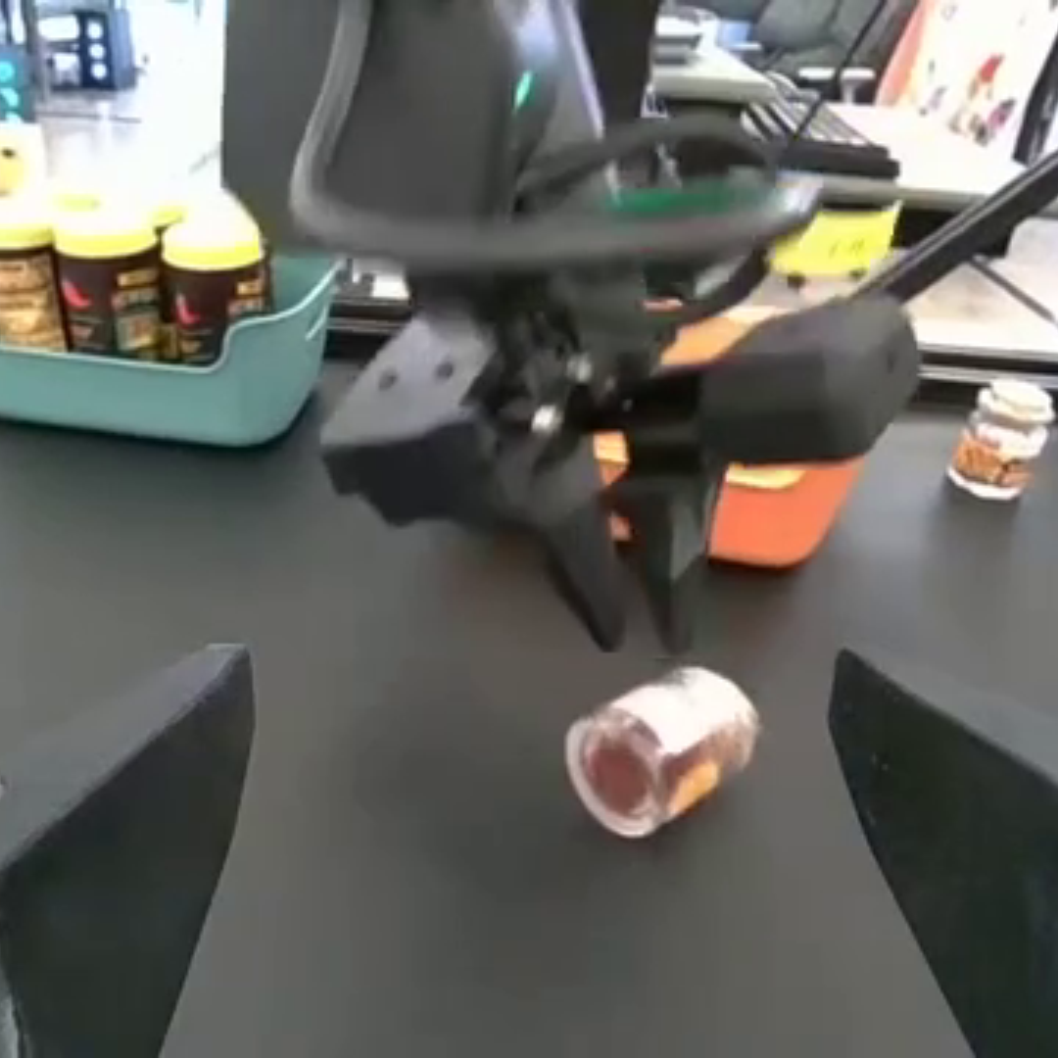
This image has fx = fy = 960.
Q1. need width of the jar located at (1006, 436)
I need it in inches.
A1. about 1.6 inches

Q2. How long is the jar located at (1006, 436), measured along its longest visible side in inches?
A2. about 2.6 inches

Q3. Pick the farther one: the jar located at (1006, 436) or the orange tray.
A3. the jar

